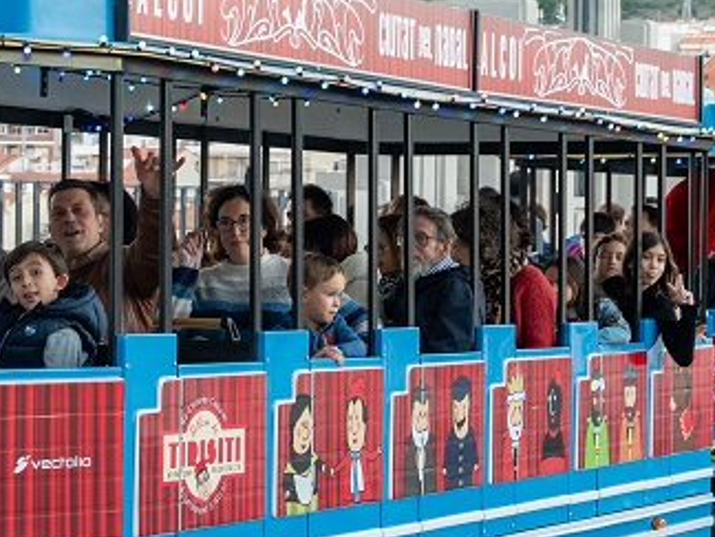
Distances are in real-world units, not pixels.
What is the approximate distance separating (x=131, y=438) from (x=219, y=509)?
0.61 metres

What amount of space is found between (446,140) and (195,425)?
4.03m

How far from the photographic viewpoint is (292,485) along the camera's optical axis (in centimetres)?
833

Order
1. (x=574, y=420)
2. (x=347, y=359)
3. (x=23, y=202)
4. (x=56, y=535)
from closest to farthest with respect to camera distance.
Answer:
1. (x=56, y=535)
2. (x=347, y=359)
3. (x=574, y=420)
4. (x=23, y=202)

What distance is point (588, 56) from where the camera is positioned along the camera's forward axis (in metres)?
10.7

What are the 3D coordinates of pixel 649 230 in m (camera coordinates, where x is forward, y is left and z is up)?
(12.29, -1.58, 0.20)

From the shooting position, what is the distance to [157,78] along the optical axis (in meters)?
7.65

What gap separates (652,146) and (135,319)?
4341 mm

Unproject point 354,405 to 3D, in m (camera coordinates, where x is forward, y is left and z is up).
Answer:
(8.78, 0.01, -0.54)

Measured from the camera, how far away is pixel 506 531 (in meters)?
9.89

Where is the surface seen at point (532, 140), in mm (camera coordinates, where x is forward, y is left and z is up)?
(11503, -890, 649)

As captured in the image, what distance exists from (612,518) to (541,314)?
3.65ft

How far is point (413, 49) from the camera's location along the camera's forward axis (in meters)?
9.11

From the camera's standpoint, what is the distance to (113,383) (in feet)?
24.1

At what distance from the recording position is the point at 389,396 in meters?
9.04

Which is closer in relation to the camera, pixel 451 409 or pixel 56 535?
pixel 56 535

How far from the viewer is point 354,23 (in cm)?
868

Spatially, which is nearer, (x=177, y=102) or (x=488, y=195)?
(x=177, y=102)

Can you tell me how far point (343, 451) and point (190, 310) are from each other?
937 mm

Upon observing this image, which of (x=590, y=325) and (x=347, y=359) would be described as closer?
(x=347, y=359)

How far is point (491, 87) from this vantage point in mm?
9698

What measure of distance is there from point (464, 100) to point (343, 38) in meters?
0.92

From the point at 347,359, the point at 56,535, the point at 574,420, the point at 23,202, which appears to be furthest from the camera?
the point at 23,202
